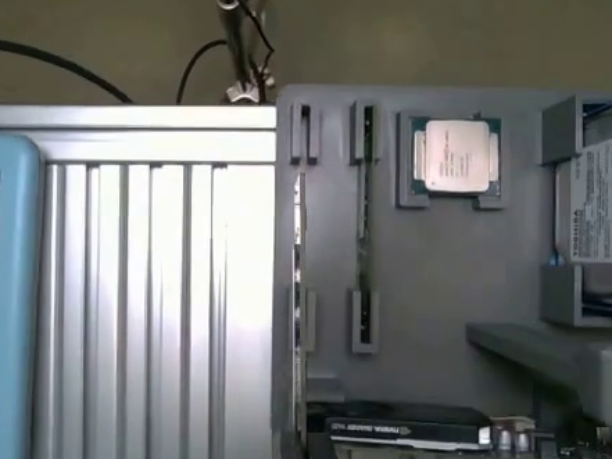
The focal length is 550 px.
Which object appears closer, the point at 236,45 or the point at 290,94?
the point at 290,94

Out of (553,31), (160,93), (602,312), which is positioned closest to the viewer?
(602,312)

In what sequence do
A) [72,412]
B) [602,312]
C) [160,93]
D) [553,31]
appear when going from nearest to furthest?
[602,312] → [72,412] → [160,93] → [553,31]

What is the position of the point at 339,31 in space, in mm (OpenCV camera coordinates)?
(71, -431, 1207)

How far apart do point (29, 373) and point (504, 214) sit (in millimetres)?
296

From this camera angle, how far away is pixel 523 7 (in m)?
1.243

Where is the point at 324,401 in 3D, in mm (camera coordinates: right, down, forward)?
(9, 91, 287)

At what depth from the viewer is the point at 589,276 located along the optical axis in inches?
11.73

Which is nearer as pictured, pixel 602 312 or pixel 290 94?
pixel 602 312

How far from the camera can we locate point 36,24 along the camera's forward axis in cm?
115.4

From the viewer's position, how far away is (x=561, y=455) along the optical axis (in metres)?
0.253

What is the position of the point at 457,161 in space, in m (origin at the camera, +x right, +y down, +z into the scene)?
(0.087, -0.039, 0.326)

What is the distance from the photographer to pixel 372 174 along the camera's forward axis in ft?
1.097

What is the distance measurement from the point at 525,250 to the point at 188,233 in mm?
205

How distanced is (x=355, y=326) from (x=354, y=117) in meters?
0.120

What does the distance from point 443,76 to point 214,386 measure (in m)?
1.047

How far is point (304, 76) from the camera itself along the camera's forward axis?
1.192m

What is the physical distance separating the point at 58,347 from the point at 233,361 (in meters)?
0.109

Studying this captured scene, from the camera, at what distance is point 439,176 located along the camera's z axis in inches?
12.82

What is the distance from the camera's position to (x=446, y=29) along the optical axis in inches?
48.30

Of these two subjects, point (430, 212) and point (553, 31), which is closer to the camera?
point (430, 212)

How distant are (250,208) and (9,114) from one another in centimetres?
16.4

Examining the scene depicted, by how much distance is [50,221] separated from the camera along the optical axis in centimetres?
32.9
